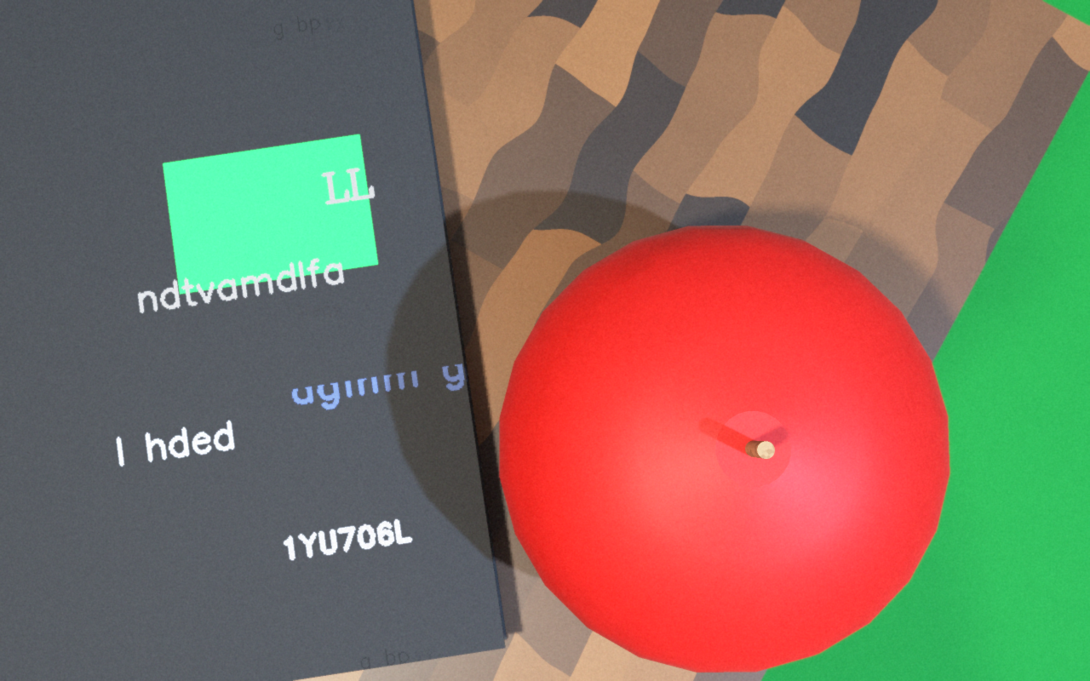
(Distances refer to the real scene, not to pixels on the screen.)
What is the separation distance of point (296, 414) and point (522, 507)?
0.210 feet

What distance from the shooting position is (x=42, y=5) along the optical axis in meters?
0.25

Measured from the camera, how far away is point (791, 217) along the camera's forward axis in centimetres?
25.6

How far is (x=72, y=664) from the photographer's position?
23.8cm

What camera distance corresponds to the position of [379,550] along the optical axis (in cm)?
24.0

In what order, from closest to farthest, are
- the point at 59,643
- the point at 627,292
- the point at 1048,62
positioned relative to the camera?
the point at 627,292
the point at 59,643
the point at 1048,62

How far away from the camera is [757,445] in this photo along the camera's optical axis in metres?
0.17

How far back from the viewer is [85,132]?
246 millimetres

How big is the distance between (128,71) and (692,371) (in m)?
0.14

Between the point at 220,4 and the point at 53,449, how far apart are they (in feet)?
0.32

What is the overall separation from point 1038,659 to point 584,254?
40.60 inches

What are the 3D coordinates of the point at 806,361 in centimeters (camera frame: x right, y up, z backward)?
(4.0, -0.3, -18.3)

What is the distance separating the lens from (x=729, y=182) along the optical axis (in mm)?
257

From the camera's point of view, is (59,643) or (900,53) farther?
(900,53)

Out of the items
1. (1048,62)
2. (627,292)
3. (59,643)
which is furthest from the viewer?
(1048,62)

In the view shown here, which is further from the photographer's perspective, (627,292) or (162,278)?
(162,278)

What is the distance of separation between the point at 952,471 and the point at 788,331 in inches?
40.26

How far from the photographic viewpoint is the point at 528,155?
25.7cm

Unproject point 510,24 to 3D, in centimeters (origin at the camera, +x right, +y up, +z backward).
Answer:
(-0.7, 6.9, -25.9)

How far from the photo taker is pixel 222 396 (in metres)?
0.24

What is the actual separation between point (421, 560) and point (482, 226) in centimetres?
7.1

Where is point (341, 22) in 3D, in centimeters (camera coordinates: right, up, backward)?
(-4.2, 6.6, -24.8)
